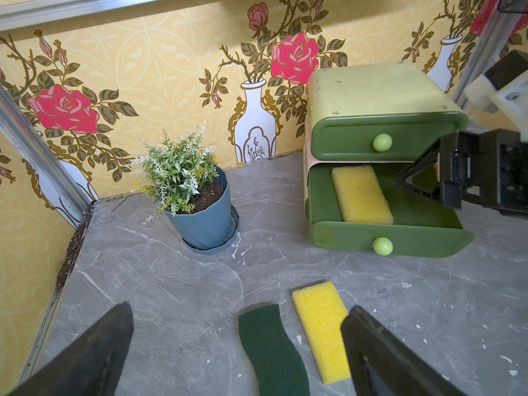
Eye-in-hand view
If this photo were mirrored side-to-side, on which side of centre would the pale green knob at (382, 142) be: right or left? left
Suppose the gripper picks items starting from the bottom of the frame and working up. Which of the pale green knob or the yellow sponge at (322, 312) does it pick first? the yellow sponge
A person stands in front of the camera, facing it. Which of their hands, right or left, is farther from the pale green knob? right
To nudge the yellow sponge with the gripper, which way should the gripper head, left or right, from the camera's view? right
